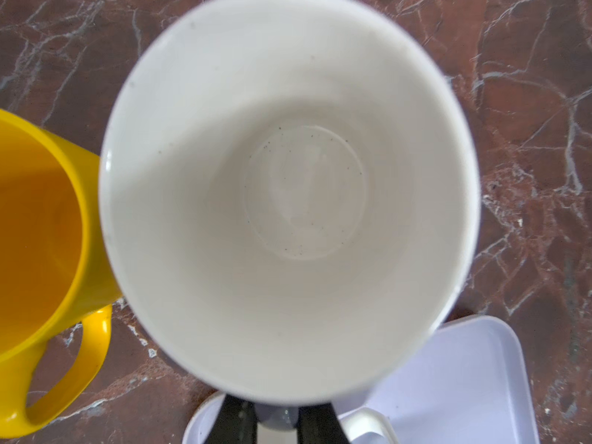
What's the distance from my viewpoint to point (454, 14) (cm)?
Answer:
23.1 cm
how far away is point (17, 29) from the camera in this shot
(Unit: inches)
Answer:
6.2 in
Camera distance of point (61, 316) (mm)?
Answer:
78 mm
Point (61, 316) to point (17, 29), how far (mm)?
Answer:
207 mm
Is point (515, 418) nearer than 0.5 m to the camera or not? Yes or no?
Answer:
yes
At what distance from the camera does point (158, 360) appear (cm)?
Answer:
17.2 cm
